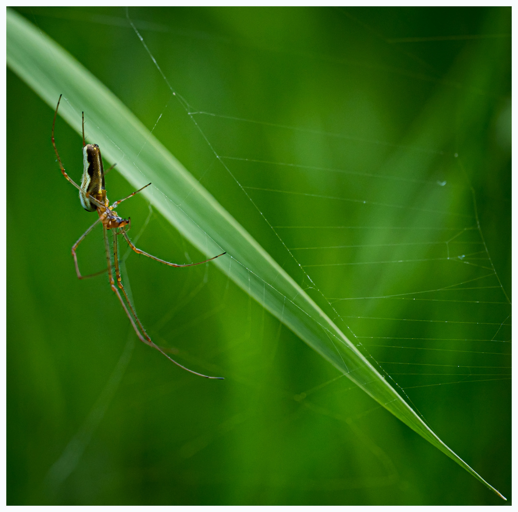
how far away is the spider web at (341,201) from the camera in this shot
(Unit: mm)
49 mm
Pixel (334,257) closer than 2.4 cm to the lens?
no
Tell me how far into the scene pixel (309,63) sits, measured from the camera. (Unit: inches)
2 in
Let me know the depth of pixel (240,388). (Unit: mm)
50 mm
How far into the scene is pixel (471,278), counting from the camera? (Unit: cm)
5 cm
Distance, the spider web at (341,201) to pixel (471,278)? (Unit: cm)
2 cm
